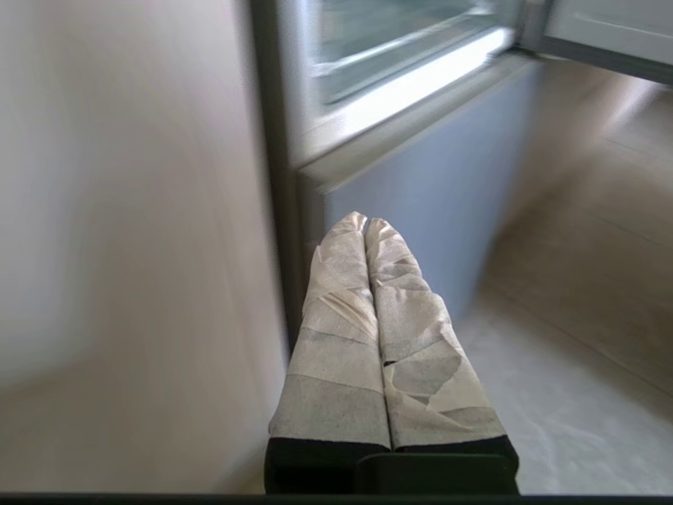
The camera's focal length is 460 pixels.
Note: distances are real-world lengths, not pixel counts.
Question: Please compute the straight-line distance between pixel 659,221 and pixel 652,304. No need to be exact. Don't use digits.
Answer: Four hundred twenty-eight millimetres.

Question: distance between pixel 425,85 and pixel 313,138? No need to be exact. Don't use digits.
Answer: Two hundred twenty-five millimetres.

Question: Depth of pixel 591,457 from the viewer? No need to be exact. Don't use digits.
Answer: One thousand one hundred twenty-one millimetres.

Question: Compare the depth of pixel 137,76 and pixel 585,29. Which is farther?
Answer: Pixel 585,29.

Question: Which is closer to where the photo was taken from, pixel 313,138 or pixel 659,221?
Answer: Pixel 313,138.

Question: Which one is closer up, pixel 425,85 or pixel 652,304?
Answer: Pixel 425,85.

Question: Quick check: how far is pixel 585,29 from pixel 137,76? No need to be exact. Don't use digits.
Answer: Seven hundred thirty-one millimetres.

